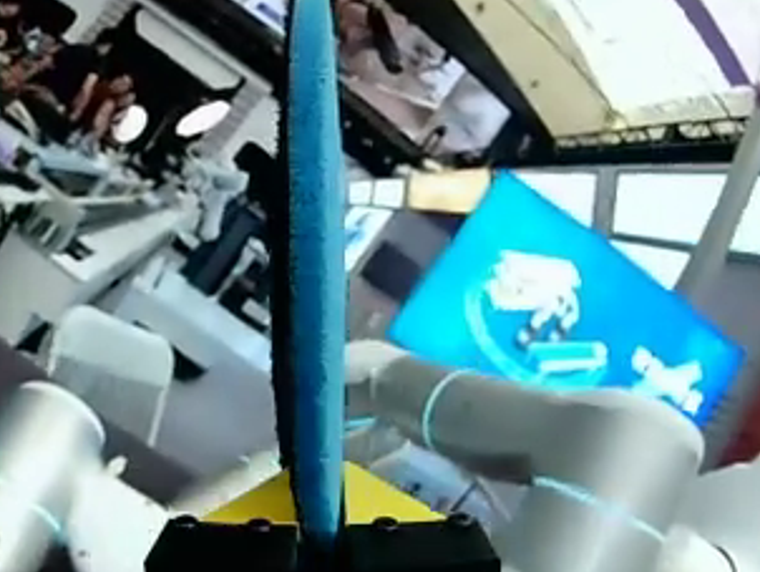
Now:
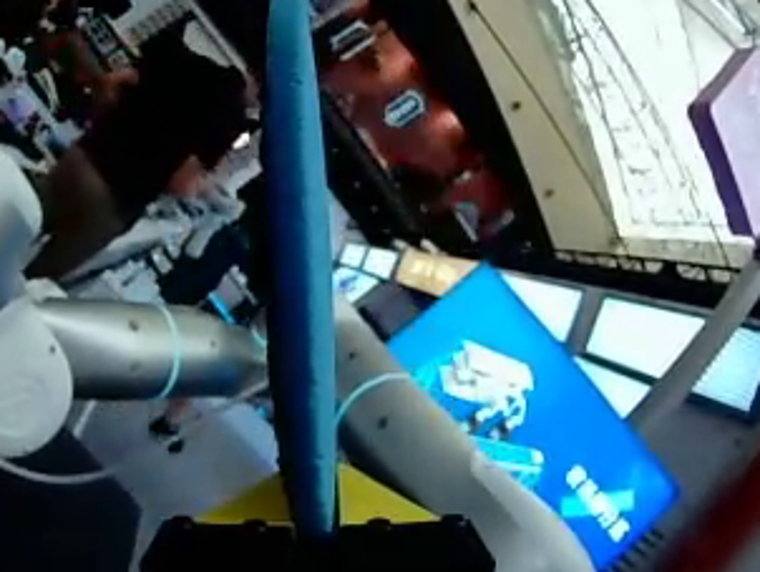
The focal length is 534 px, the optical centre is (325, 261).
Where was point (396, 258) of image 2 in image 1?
[403, 184]
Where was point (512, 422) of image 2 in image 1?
[567, 320]
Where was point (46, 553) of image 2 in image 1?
out of view
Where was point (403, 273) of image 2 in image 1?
[415, 198]
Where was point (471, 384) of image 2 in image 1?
[520, 293]
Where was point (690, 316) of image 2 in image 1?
[708, 174]
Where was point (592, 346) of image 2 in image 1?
[619, 225]
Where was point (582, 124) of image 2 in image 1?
[549, 9]
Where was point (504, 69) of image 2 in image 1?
out of view
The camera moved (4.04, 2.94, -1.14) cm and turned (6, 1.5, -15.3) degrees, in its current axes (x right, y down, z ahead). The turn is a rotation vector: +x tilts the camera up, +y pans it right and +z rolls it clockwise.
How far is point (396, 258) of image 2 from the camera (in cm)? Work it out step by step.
Same point in image 1: (403, 184)
Lens distortion: small
Without the rotation = (403, 184) rotated by (-6, -1.5, 15.3) degrees = (398, 261)
Shift in y = 261 - 258 = 3 px, too small to triangulate
Depth ≈ 628.8 cm
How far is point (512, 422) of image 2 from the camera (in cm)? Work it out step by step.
Same point in image 1: (567, 320)
Lens distortion: too large to triangulate
Depth ≈ 149.9 cm
